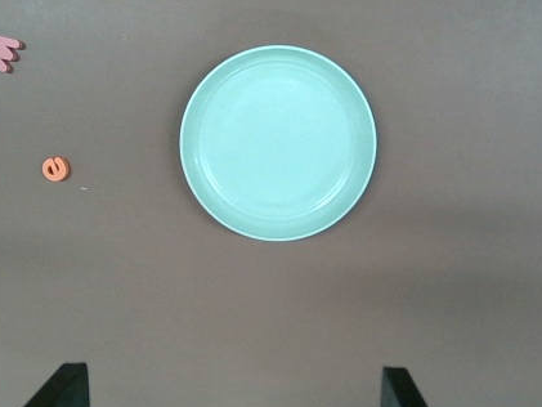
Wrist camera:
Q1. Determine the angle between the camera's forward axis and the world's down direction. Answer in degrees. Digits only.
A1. 14

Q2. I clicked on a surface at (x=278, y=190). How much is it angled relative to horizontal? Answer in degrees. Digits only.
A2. 2

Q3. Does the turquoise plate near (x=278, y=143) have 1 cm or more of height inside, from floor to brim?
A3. yes

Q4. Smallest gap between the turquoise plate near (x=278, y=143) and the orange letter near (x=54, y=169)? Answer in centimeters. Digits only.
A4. 13

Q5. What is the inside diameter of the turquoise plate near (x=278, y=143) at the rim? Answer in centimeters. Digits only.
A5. 19

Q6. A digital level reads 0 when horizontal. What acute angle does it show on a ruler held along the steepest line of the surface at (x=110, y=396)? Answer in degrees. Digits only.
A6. 0

